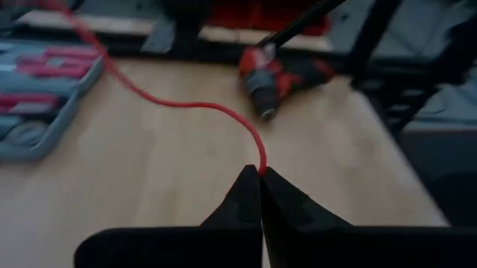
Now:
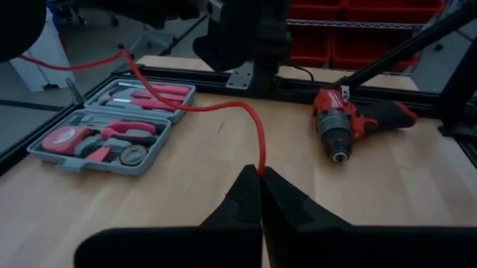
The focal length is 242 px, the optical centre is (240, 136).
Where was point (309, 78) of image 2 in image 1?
[233, 39]
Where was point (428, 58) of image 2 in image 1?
[337, 25]
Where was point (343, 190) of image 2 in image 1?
[273, 147]
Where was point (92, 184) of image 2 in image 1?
out of view
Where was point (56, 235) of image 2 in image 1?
out of view
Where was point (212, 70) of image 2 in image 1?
[125, 30]
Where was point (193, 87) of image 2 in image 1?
[103, 50]
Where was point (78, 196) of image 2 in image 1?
out of view
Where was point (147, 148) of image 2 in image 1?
[46, 125]
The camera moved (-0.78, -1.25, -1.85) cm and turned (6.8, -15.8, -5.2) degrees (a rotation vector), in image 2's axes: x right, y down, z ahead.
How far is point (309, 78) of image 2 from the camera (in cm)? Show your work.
In image 1: (233, 39)
Lens distortion: small
Without the rotation = (233, 39) rotated by (-6.8, 15.8, 5.2) degrees = (308, 71)
Parallax in y = 71 - 78 = -7 px, too small to triangulate
Depth by eye ~ 57.4 cm
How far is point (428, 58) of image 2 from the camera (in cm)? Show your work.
In image 1: (337, 25)
Lens distortion: small
Without the rotation = (337, 25) rotated by (-6.8, 15.8, 5.2) degrees = (429, 56)
Parallax in y = 56 - 58 = -2 px, too small to triangulate
Depth by eye ~ 258.4 cm
